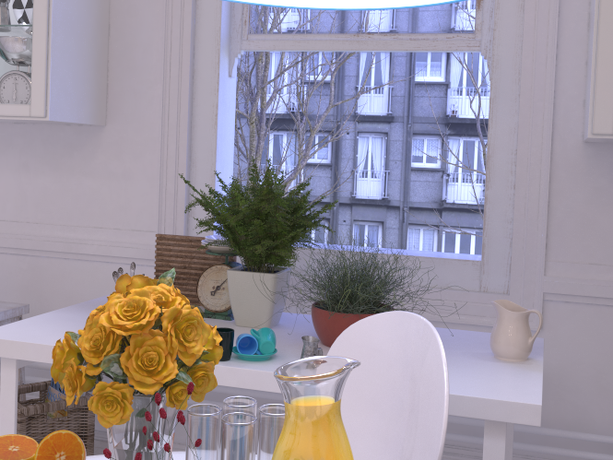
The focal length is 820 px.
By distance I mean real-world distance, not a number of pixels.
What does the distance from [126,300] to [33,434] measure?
1.96 metres

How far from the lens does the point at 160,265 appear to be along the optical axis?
2.86 meters

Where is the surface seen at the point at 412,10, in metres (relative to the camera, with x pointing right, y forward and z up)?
(0.39, 3.00, 0.81)

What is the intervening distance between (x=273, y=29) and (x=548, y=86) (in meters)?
1.08

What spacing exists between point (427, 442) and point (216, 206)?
1.12 metres

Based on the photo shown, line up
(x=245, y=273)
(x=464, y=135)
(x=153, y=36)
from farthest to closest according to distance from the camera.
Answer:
(x=464, y=135) > (x=153, y=36) > (x=245, y=273)

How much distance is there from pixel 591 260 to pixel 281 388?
6.55 ft

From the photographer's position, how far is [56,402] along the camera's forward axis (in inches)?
112

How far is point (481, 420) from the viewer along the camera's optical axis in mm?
2832

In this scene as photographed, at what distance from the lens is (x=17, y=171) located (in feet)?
11.0

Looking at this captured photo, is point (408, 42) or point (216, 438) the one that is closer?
point (216, 438)

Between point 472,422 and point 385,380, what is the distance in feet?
4.11

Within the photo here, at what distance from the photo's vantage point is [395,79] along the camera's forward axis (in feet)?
20.4

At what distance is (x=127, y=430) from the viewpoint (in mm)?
1113

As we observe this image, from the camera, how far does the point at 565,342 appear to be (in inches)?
110

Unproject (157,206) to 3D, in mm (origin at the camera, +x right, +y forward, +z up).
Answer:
(-583, 3190, 91)

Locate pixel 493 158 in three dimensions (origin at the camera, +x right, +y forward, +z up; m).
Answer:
(0.65, 2.85, 0.25)

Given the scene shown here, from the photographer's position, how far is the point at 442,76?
6122 millimetres

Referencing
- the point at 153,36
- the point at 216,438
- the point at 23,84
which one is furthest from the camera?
the point at 153,36

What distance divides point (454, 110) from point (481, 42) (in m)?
3.24

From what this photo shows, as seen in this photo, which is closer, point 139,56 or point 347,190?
point 139,56

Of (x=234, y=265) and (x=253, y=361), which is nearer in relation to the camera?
(x=253, y=361)

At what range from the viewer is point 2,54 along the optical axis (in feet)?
9.46
